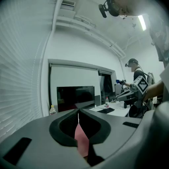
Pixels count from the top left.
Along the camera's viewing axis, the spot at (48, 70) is 76.5 cm out.
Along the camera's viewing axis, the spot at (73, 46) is 94.1 cm out.
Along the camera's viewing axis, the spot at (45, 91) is 60.5 cm out.
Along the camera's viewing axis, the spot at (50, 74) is 77.6 cm out.
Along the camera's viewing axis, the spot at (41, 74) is 44.3 cm out.
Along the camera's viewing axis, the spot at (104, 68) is 141.2 cm out.
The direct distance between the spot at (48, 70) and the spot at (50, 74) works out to 10.5 cm.
